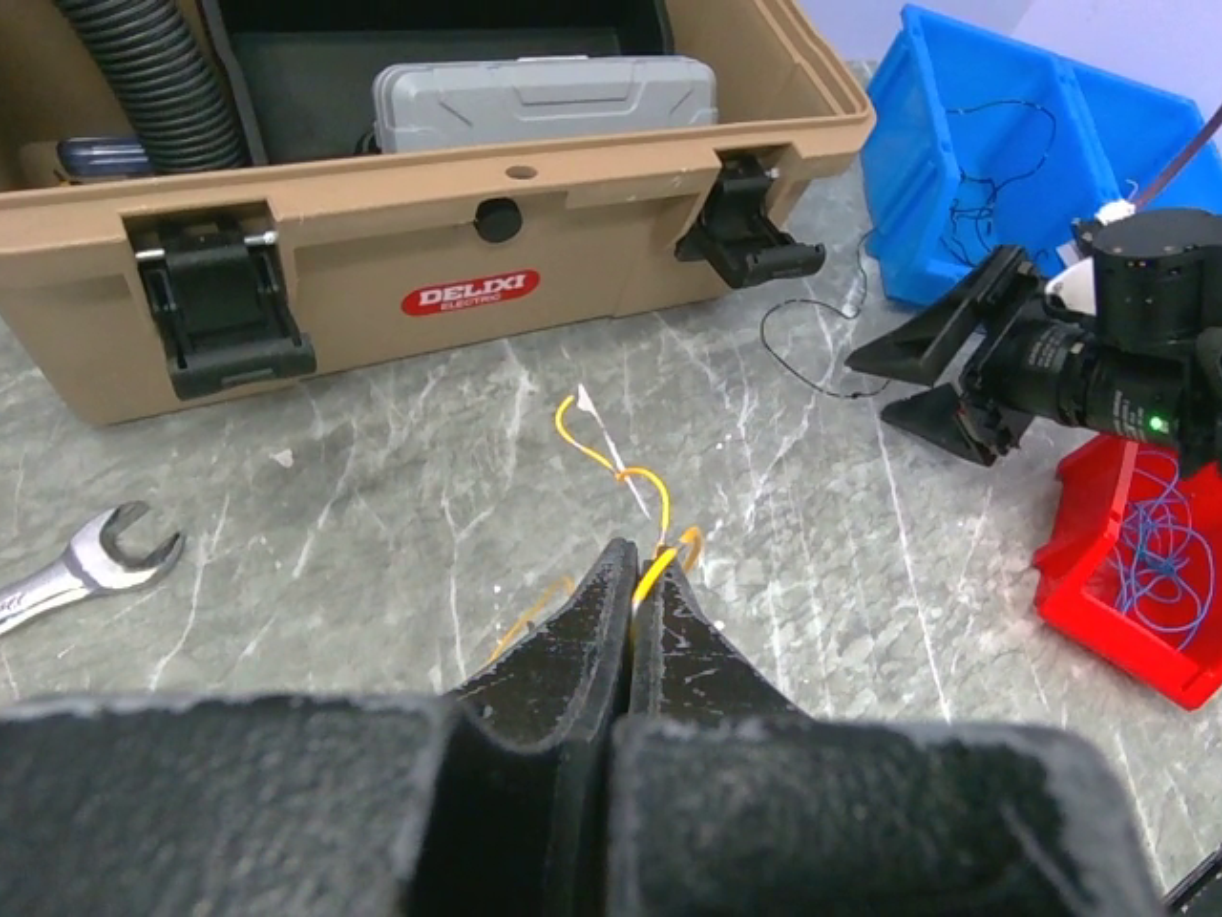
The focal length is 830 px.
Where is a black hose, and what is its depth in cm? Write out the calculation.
Location: (195, 119)
Edge pixels: (119, 100), (201, 52)
Size in the image = √((201 - 119)² + (100 - 52)²) = 95 px
Actual size ≈ 4.5 cm
Distance from the camera = focal length · actual size / size in the image = 830 · 4.5 / 95 = 39.3 cm
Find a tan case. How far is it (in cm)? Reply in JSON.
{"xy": [403, 287], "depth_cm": 42.4}
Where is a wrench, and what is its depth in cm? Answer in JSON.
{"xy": [94, 572], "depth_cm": 39.0}
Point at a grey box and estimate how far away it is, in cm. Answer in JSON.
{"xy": [482, 104], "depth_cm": 42.3}
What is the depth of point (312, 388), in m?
0.472
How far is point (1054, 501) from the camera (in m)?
0.612
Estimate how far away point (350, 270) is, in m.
0.392
